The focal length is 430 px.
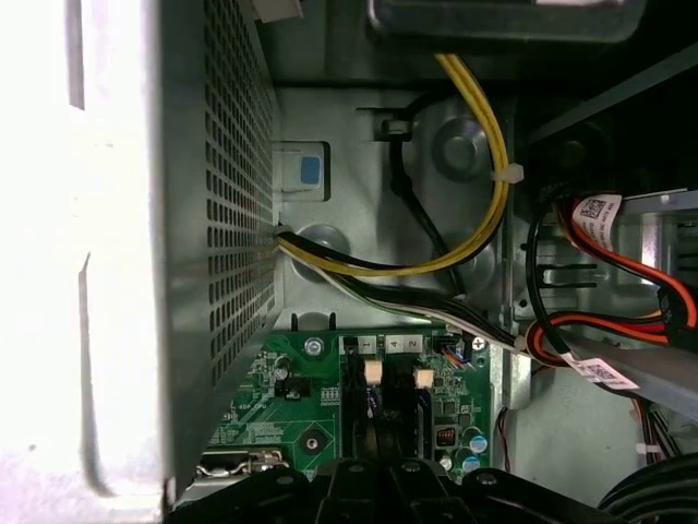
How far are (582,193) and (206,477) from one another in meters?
0.184

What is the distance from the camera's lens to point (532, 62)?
0.535 ft

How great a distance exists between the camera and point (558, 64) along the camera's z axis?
16.3 cm

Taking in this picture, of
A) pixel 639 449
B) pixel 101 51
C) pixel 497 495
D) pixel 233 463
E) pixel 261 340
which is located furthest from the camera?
pixel 233 463

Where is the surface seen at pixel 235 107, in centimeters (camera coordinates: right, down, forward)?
(-2.2, -3.2, 8.6)

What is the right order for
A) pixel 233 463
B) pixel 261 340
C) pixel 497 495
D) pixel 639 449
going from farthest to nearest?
pixel 233 463
pixel 639 449
pixel 261 340
pixel 497 495

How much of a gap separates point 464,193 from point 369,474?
0.454 feet

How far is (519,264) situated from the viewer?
200 millimetres

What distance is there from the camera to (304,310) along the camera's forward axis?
0.650 feet

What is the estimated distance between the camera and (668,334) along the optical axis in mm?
124

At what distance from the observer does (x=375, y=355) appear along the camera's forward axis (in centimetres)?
18.9

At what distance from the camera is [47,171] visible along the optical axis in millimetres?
42

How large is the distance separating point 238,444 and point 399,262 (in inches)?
4.28

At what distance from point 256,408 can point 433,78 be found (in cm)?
16.2

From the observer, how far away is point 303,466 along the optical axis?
192 millimetres

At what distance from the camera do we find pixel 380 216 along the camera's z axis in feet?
0.655

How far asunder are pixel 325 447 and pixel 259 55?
0.518ft

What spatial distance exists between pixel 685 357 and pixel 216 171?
13.6 centimetres

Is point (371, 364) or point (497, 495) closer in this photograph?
point (497, 495)

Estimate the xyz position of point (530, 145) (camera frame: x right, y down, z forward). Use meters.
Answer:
(0.083, -0.055, 0.194)

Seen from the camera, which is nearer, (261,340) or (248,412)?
(261,340)

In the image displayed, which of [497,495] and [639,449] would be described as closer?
[497,495]

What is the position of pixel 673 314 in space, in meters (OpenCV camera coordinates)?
(0.095, 0.014, 0.124)
